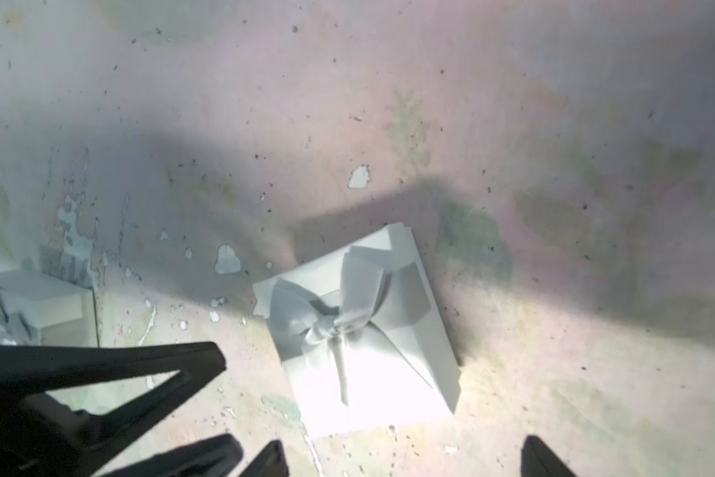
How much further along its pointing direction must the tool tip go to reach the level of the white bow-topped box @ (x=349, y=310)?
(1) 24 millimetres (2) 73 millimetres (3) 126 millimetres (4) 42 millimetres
(4)
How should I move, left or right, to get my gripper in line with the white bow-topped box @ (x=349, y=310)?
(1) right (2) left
(2)
